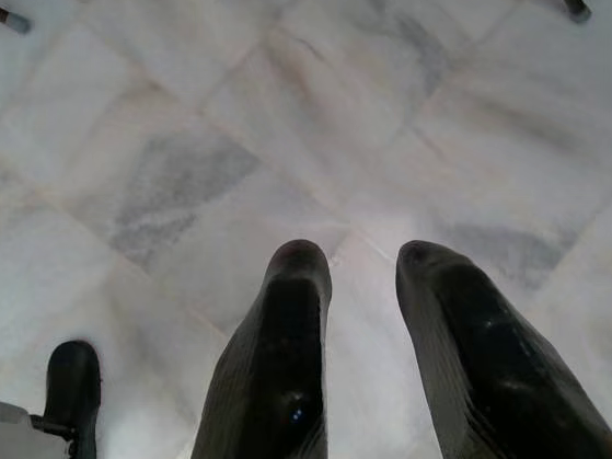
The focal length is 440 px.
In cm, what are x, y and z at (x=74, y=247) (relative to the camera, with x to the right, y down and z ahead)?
(-35.5, 2.6, 67.9)

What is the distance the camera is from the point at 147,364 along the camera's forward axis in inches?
25.42

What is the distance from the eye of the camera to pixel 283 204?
0.686m

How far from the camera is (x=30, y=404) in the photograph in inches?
25.16

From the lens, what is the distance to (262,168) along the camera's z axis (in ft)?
2.284

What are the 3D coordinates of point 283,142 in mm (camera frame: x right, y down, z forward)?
(-38, -139, 703)

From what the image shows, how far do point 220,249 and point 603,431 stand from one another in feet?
2.103

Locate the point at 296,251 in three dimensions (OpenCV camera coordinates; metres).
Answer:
(-0.002, 0.004, 0.091)

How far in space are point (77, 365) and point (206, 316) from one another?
0.186 m

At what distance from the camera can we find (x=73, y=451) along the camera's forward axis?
0.574 meters

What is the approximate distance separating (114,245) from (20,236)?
148 mm

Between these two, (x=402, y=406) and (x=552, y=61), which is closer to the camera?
(x=402, y=406)

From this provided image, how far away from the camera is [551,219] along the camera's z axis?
68.6cm

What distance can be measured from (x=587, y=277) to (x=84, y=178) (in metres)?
0.800

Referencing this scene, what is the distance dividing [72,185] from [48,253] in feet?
0.364

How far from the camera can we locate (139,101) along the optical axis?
0.719m

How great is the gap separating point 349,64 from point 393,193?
0.232m

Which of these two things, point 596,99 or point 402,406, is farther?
point 596,99

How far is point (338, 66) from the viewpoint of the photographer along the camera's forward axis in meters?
0.727

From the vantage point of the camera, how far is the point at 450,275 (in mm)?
74
